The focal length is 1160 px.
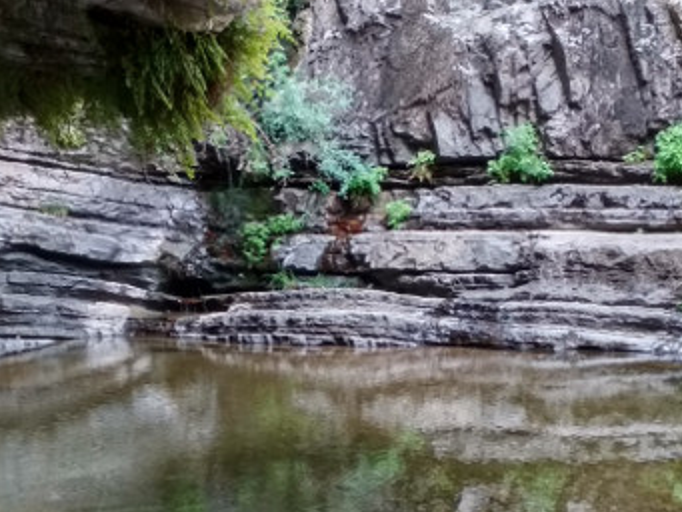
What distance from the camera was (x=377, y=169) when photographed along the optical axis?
22.2m

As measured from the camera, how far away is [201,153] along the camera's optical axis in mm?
23095

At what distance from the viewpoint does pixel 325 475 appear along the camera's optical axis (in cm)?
924

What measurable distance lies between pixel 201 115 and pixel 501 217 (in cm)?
1390

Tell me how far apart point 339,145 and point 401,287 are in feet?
12.5

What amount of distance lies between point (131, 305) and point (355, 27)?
7024 millimetres

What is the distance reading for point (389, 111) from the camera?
73.8 ft

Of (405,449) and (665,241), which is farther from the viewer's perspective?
(665,241)

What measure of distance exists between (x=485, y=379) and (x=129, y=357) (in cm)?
604

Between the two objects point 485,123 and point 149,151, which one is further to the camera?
point 485,123

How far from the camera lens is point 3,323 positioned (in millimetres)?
20072

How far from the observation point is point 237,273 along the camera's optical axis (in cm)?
2223

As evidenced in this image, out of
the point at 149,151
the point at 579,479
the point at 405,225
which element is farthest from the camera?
the point at 405,225

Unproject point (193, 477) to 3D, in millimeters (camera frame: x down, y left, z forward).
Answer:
(1771, 1187, 9148)

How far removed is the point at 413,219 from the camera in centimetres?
2135

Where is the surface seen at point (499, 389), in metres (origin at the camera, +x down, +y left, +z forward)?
(1.59, -1.87, 13.74)

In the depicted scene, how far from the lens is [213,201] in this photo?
76.4 ft

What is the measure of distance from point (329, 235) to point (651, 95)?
6207mm

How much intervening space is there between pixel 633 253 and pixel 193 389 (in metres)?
7.50

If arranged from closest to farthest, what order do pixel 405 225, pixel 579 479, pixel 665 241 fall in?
pixel 579 479
pixel 665 241
pixel 405 225

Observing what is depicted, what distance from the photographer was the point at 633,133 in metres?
20.7

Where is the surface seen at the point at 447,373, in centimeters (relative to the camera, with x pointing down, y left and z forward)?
(156, -139, 1530)

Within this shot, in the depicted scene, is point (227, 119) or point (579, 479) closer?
point (227, 119)
